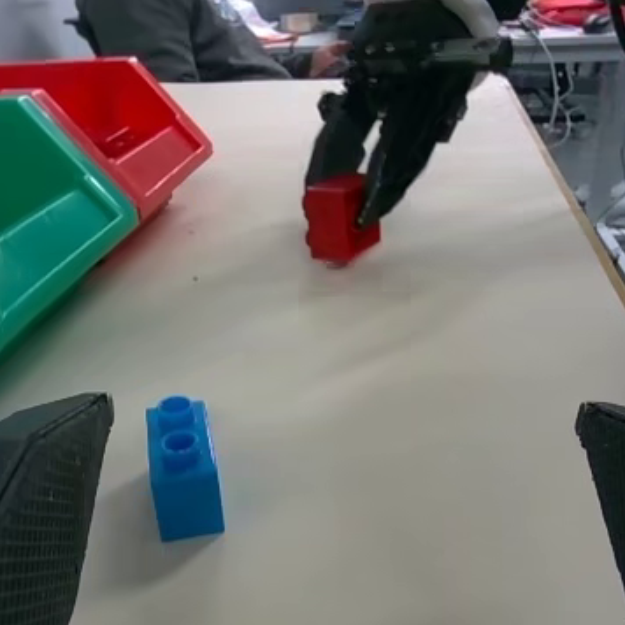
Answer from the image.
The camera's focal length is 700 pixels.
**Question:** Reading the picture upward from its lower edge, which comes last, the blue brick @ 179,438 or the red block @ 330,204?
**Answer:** the red block

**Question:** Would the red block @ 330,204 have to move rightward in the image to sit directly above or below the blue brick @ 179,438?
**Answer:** no

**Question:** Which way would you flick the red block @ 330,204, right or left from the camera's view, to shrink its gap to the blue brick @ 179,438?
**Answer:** left

